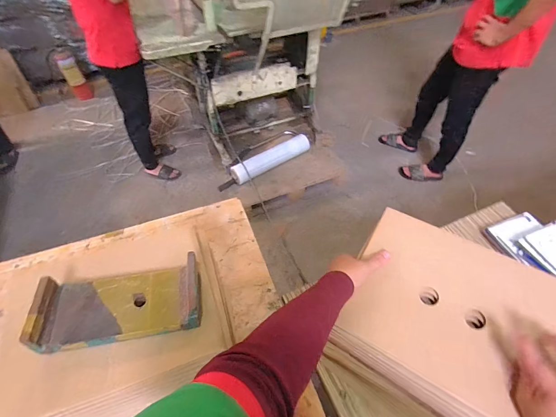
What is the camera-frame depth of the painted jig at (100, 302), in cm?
46.2
